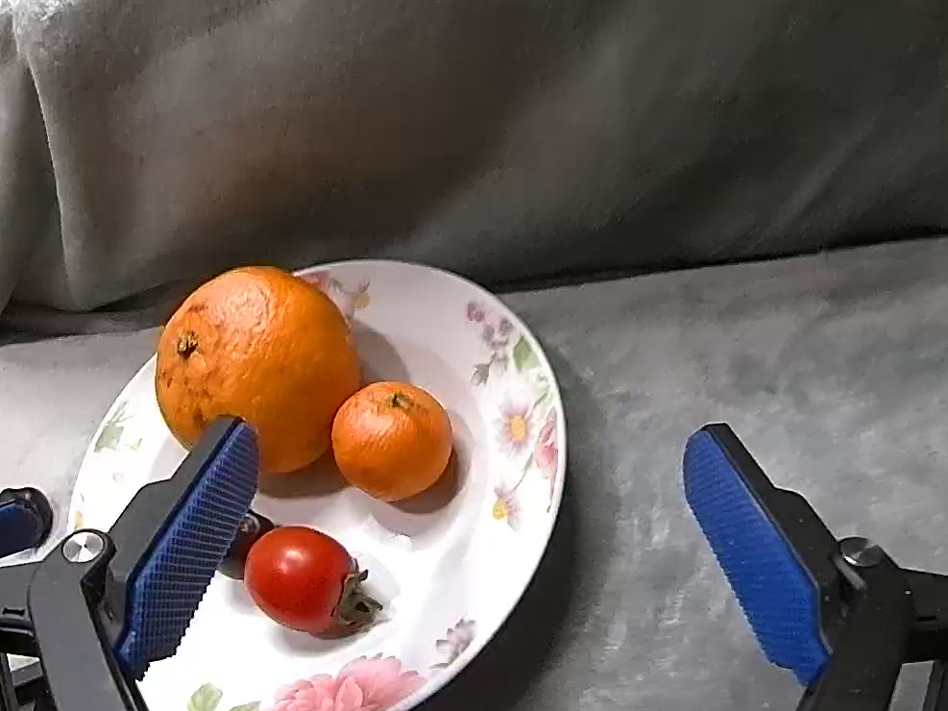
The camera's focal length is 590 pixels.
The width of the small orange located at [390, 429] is 4 centimetres.
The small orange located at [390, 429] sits 17 centimetres from the camera.
